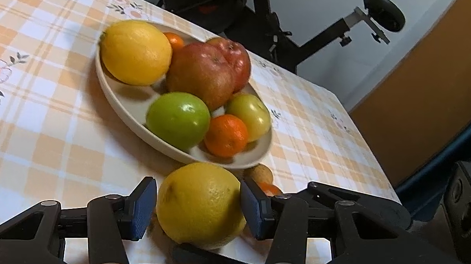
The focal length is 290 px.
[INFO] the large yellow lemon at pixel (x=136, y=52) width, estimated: 0.062 metres
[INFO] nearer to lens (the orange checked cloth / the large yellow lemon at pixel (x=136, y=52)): the orange checked cloth
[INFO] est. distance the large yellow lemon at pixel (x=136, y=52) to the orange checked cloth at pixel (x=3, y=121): 0.118 metres
